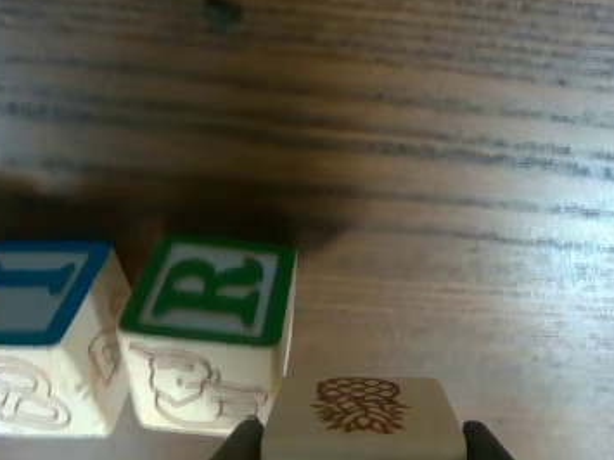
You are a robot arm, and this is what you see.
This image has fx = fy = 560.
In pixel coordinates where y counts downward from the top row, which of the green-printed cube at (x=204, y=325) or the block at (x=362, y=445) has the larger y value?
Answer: the block
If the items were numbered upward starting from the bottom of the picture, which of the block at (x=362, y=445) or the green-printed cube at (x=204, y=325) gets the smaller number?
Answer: the block
